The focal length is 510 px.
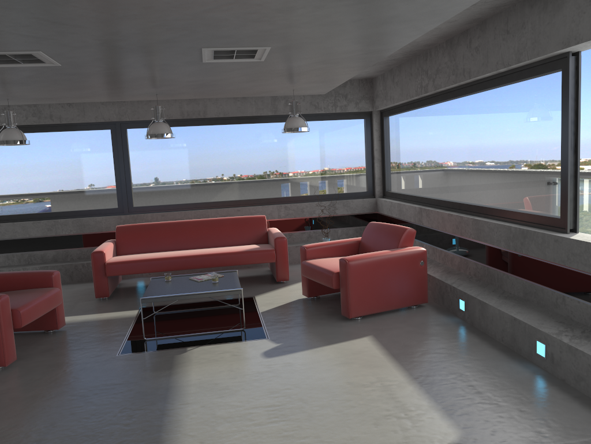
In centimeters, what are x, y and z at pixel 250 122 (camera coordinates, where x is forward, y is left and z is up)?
(851, 74, 164)

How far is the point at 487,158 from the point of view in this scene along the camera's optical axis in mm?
5625

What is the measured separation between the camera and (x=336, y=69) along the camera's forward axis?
215 inches

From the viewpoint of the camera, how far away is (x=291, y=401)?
144 inches

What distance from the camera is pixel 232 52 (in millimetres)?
4451

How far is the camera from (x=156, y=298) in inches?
199

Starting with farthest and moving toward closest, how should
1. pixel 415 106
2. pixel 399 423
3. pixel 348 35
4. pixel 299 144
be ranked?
pixel 299 144, pixel 415 106, pixel 348 35, pixel 399 423

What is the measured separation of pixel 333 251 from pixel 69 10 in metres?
4.09

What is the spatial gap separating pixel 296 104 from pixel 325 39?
9.36 feet

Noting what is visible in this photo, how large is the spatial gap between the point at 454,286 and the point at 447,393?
1.90 meters

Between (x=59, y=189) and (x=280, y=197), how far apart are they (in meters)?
3.56

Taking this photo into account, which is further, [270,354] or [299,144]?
[299,144]

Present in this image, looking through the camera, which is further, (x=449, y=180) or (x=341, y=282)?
(x=449, y=180)

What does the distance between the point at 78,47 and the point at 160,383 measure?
2.68 meters

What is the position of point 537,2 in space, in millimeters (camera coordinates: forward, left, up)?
(4317, -2042, 1848)

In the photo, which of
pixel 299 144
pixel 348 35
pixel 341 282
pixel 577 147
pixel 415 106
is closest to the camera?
pixel 348 35

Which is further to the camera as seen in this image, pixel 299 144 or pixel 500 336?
pixel 299 144

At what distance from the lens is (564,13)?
4.01 m

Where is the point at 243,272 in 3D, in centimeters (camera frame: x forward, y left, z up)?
(802, 82, -79)

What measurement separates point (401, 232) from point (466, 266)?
2.84ft

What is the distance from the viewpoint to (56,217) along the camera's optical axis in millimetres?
8153

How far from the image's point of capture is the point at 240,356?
4562 millimetres

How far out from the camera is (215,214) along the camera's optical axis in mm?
8482
